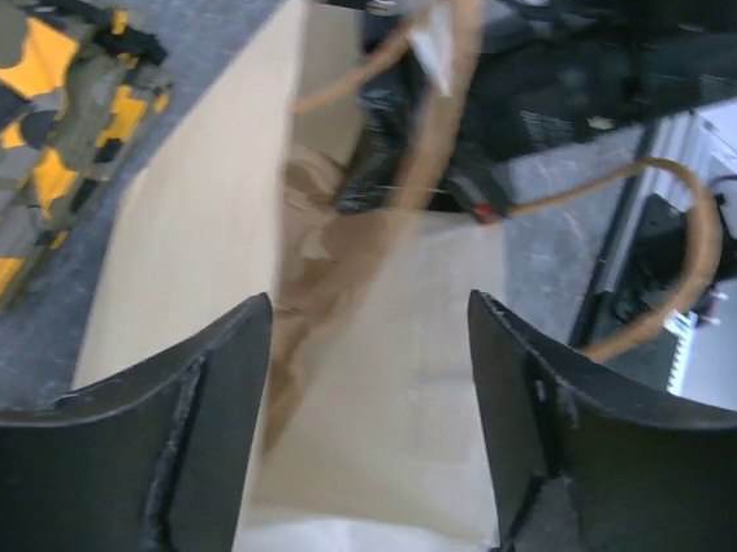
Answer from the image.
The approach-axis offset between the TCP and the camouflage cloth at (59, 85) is 11 in.
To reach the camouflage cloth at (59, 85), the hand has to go left.
